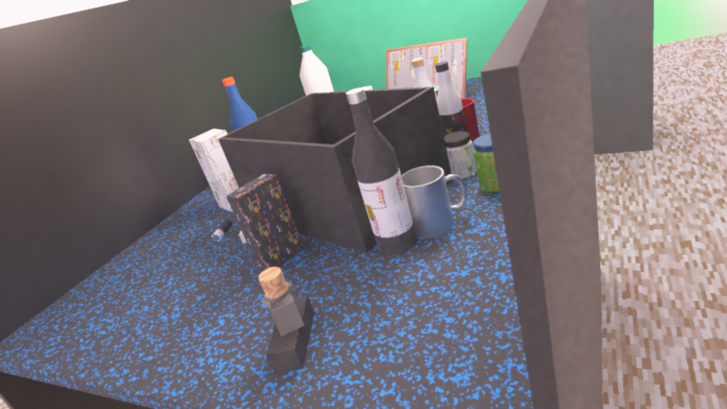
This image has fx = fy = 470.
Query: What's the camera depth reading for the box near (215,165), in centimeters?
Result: 120 centimetres.
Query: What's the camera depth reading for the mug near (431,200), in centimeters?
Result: 85 centimetres.
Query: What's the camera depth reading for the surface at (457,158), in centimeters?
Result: 103 centimetres.
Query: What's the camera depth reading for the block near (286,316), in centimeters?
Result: 67 centimetres.
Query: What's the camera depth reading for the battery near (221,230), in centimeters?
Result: 113 centimetres.
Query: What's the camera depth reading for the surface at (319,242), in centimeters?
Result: 98 centimetres.
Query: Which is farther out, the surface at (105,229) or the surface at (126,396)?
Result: The surface at (105,229).
